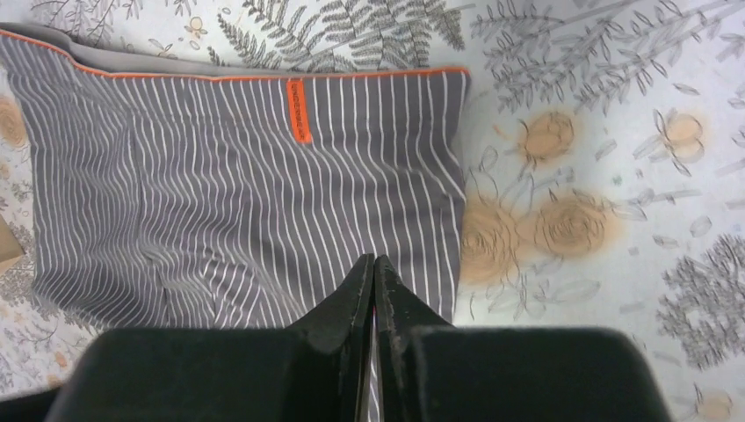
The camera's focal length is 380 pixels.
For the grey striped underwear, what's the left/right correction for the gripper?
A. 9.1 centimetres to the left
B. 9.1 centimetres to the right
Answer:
A. 9.1 centimetres to the left
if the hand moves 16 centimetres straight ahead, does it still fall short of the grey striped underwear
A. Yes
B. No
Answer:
B. No
